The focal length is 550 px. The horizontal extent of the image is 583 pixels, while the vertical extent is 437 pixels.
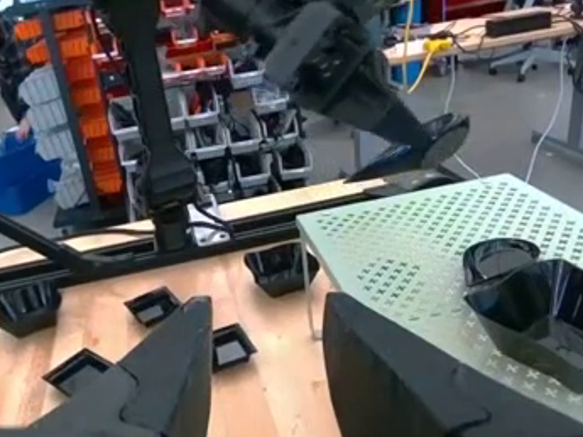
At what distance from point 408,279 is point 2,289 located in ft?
1.949

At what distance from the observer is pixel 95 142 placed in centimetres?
254.9

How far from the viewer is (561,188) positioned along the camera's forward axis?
275.2 cm

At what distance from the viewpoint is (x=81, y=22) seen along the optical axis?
91.53 inches

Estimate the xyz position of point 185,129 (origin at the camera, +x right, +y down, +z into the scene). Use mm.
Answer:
(-457, -379, 2273)

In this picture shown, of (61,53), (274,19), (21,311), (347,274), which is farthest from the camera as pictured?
(61,53)

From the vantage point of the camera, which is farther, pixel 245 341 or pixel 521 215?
pixel 245 341

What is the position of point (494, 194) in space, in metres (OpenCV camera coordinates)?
(0.193, -0.023, 0.565)

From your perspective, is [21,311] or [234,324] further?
[21,311]

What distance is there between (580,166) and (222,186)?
180.8 cm

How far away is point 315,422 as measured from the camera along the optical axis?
0.512m

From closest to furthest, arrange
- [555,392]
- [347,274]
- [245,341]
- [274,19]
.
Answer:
1. [555,392]
2. [274,19]
3. [347,274]
4. [245,341]

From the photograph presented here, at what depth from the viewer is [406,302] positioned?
0.418 metres

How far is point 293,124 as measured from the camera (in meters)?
2.386

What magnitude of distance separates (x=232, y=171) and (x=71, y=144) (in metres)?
0.838

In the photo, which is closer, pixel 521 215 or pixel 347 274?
pixel 347 274

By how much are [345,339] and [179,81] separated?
2243 millimetres

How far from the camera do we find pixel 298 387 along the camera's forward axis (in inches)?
21.91

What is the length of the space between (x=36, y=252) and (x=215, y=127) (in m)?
1.637

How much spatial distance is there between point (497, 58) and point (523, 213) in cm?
451.0

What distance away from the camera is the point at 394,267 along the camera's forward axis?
46.4cm

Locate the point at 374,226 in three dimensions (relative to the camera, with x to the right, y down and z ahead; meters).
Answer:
(0.075, 0.008, 0.531)

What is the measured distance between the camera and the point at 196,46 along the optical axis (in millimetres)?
2207
